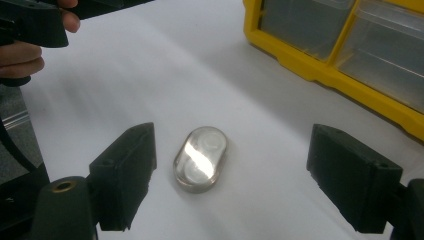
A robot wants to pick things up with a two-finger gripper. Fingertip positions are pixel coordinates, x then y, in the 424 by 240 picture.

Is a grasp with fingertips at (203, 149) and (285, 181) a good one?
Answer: No

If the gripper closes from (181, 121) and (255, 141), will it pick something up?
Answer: No

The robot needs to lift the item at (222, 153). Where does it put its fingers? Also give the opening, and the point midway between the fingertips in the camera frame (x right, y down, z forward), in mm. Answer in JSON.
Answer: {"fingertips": [[172, 150], [234, 172]], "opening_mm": 64, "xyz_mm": [-9, 38, 205]}

